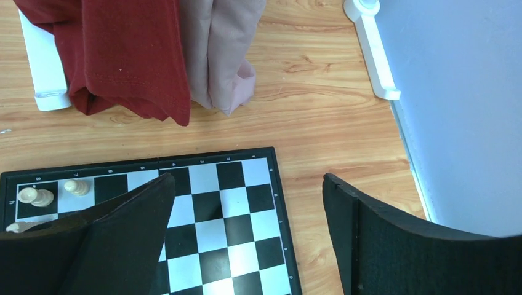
### Is the arm lined up on the red garment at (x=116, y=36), give or take 4 centimetres? Yes or no?
no

### Give the straight-line distance between the board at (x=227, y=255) and the tool tip. Reply in plain English.
About 17.5 centimetres from the board.

